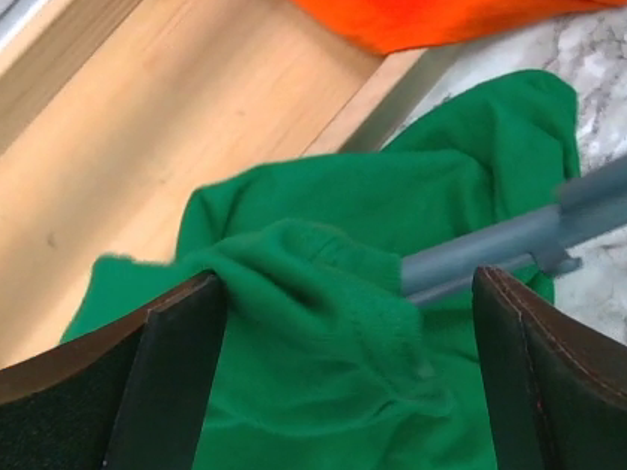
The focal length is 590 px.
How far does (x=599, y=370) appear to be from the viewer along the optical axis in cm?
7.9

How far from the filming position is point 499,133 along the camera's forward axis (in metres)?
0.329

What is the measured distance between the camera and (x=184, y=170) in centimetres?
42.0

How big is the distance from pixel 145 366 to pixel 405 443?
0.246 m

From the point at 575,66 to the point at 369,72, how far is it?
0.456 ft

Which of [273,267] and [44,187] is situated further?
[44,187]

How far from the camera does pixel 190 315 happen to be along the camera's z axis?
124 mm

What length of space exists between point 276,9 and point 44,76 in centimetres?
17.6

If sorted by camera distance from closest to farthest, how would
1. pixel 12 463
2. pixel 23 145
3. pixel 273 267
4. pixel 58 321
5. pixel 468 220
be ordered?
1. pixel 12 463
2. pixel 273 267
3. pixel 468 220
4. pixel 58 321
5. pixel 23 145

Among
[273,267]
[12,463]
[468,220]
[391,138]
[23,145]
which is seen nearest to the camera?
[12,463]

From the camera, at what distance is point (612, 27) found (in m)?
0.368

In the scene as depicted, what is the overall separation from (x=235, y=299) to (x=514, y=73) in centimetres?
26.6

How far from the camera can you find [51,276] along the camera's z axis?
1.411 feet

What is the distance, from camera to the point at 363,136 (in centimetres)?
35.9

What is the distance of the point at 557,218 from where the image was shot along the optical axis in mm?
162

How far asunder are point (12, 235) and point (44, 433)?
16.42 inches

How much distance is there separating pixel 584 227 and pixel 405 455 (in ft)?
0.629

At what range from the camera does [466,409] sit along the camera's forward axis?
1.073ft

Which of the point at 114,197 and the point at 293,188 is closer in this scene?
the point at 293,188

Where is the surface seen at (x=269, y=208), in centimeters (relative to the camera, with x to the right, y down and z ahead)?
(-2.5, -1.6, 34.0)

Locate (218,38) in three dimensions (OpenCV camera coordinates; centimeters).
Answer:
(-6.9, -14.6, 43.5)

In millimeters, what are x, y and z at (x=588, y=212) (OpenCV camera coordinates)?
(78, -6, 158)

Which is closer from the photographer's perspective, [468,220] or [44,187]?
[468,220]
